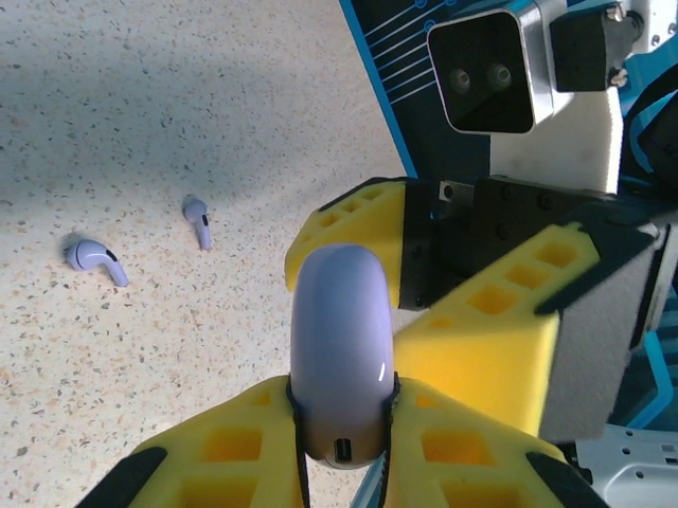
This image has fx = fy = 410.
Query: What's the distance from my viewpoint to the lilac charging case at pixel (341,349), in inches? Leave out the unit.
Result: 2.9
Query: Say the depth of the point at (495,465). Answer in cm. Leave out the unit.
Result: 6.6
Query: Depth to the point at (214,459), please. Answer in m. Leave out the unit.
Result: 0.070
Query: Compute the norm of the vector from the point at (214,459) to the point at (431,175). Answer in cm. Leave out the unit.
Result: 64.2
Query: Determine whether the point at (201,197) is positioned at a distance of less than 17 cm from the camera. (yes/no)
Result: No.
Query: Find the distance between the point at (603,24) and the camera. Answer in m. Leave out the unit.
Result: 0.116
